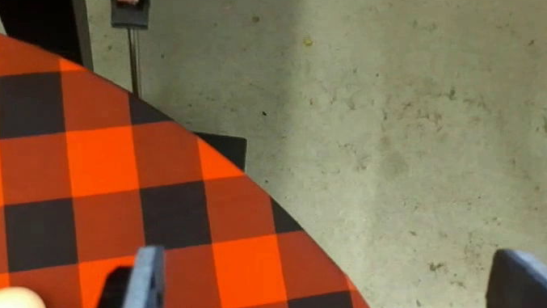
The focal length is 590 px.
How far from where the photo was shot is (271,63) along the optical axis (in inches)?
49.33

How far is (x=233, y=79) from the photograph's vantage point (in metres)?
1.23

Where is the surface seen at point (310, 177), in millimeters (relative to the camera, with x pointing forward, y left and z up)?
(1207, -73, -48)

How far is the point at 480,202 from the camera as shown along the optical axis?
1271 mm

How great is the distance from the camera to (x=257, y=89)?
1.23 m

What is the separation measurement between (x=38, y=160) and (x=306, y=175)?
2.875ft

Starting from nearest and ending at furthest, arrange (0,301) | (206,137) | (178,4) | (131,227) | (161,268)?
(161,268) < (0,301) < (131,227) < (206,137) < (178,4)

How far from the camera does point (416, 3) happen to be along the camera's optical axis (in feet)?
4.46

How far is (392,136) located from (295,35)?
0.959 feet

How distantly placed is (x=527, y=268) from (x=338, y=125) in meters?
1.10

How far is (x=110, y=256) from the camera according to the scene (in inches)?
13.74

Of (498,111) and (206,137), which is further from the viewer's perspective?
(498,111)

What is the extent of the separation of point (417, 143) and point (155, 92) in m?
0.55

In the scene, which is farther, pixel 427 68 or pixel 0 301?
pixel 427 68

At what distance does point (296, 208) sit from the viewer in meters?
1.18

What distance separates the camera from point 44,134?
0.36m

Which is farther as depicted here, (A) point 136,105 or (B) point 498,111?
(B) point 498,111

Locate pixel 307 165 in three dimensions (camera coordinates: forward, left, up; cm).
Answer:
(121.2, -6.6, -2.4)

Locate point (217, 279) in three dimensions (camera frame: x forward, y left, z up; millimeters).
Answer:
(357, 34, -77)

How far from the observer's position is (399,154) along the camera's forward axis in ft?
4.13

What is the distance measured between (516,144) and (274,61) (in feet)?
1.78

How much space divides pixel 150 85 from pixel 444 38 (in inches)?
25.33

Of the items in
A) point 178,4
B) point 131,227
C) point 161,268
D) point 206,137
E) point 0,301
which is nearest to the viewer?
point 161,268
